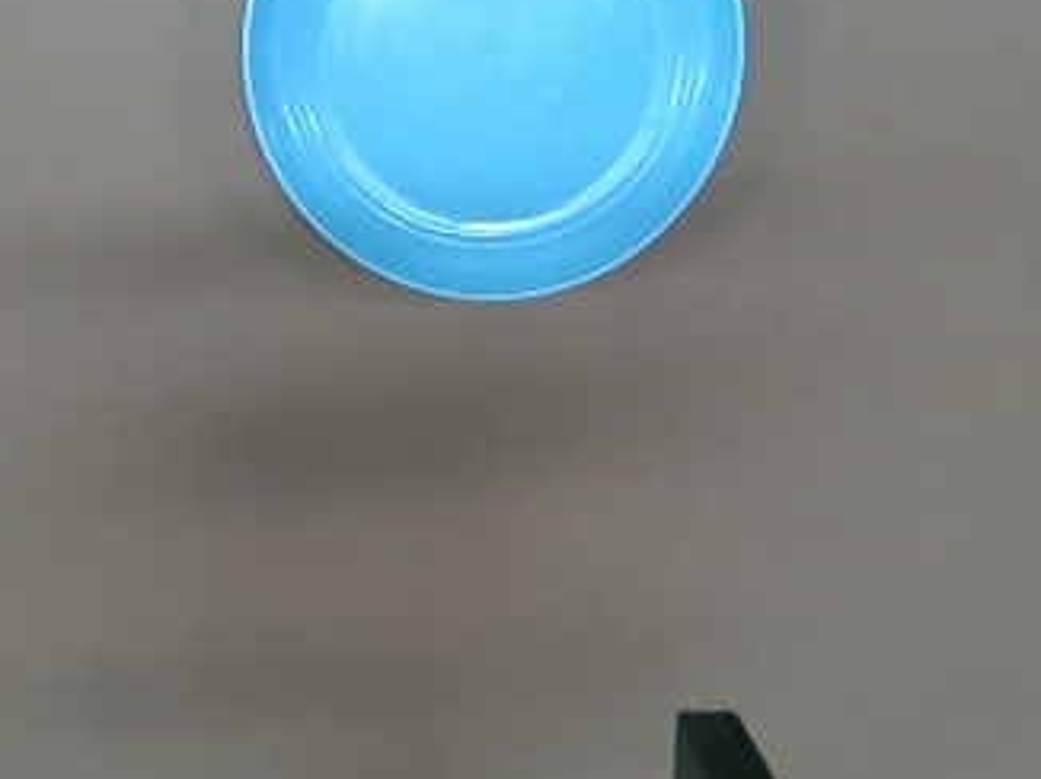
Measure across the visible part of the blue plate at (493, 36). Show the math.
Actual span ≈ 19.7 cm
Edge pixels: (244, 47), (742, 47)
Span in pixels = 742 - 244 = 498 px
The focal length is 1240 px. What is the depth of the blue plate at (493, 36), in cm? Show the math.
Distance = focal length * actual span / span in pixels = 1240 * 19.7 / 498 = 49.1 cm
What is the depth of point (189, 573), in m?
0.567
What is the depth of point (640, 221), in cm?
51.0
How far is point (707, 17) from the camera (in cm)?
49.3
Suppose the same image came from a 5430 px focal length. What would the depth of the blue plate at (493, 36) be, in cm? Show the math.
Distance = focal length * actual span / span in pixels = 5430 * 19.7 / 498 = 214.8 cm
